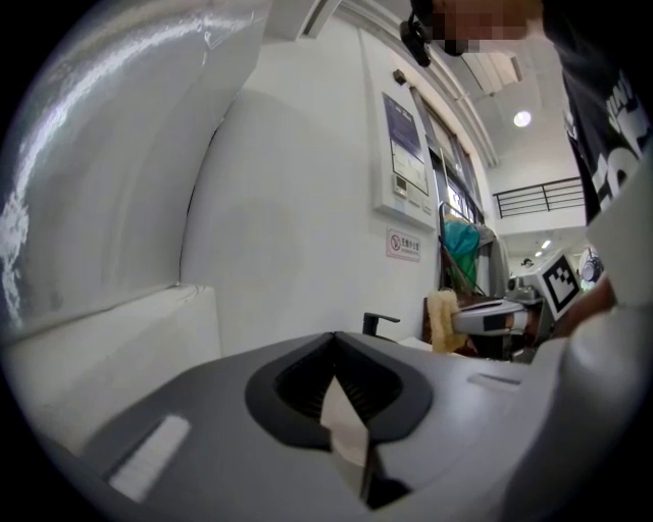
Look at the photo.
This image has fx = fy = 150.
In this image, the depth of the spot at 240,148 is roughly 33.2 cm.
Between the spot at 315,121 and the spot at 433,143, the one closer to the camera is the spot at 315,121.
The camera depth at the spot at 305,275 is 41.5 cm.
In this photo, of the spot at 232,280 and the spot at 335,172, the more distant one is the spot at 335,172.
